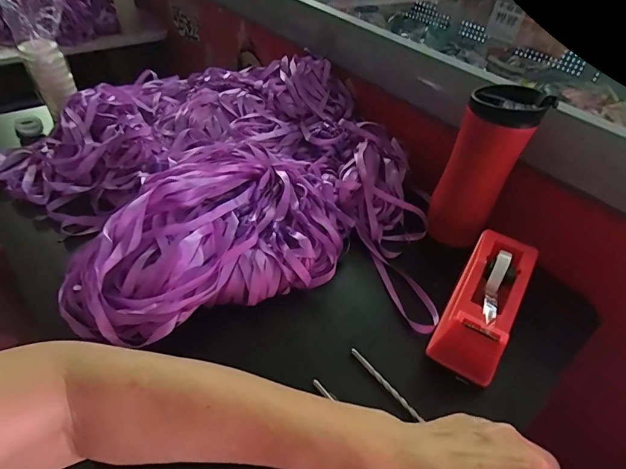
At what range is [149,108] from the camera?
611 mm

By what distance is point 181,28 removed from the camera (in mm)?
1154

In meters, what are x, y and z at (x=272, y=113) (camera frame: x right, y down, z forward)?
(-0.063, -0.191, 0.615)

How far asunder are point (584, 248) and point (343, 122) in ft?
1.177

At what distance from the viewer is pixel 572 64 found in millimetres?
2194

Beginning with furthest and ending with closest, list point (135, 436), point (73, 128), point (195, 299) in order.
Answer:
1. point (73, 128)
2. point (195, 299)
3. point (135, 436)

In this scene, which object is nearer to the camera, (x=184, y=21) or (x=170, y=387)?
(x=170, y=387)

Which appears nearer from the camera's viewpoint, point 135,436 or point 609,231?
point 135,436

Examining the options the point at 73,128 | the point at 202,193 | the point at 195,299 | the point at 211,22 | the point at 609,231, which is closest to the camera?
the point at 195,299

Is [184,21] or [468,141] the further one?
[184,21]

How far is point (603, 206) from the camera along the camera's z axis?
0.487 m

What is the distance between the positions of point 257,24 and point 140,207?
67.1 cm

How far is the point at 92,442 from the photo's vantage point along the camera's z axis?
9.71 inches

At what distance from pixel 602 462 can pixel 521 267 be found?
0.769 feet

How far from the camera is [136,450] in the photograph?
24.5cm

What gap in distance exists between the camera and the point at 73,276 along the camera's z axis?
386 millimetres

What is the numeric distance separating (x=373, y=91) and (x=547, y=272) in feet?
1.450

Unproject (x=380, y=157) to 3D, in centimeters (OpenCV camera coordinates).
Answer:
(9.9, -11.3, 57.3)

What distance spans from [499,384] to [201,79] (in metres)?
0.643

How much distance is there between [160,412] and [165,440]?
0.71 inches

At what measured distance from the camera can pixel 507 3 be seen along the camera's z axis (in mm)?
2165

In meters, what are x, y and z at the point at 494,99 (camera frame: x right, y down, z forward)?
(0.197, -0.147, 0.424)

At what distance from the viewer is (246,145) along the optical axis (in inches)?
19.32
